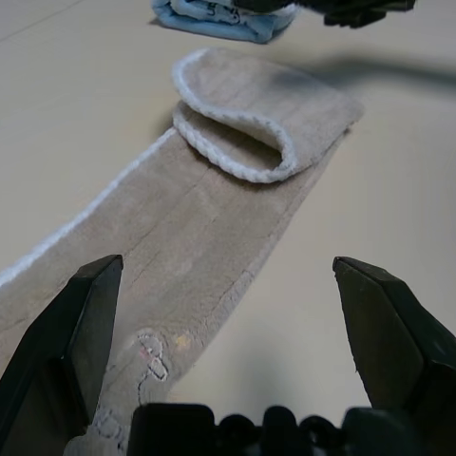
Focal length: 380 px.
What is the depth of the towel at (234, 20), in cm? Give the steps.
Actual span ≈ 16.5 cm
Endpoints: (157, 15), (288, 25)
Apparent span = √((288 - 157)² + (25 - 15)²) = 131 px
Distance = focal length × actual span / apparent span = 380 × 16.5 / 131 = 47.9 cm
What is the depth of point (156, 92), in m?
0.367
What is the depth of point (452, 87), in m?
0.373
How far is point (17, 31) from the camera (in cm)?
47.2
